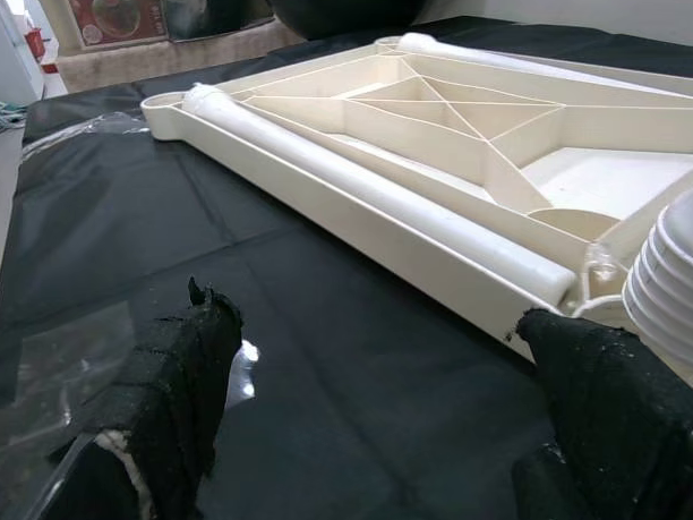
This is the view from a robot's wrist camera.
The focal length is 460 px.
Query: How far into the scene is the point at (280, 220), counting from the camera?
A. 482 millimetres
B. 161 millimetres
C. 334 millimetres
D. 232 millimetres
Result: C.
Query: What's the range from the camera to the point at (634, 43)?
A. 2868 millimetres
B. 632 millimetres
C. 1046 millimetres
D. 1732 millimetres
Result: B.
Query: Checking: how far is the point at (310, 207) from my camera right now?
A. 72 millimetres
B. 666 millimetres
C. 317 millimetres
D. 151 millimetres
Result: C.
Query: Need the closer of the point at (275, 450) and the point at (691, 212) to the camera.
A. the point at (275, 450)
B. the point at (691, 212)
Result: B.
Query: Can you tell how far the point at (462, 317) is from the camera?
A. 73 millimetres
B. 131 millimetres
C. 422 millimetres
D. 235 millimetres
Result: D.
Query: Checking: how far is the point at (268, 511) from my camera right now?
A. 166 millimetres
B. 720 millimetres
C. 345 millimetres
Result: A.
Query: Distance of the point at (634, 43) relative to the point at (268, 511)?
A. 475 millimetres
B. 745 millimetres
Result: B.
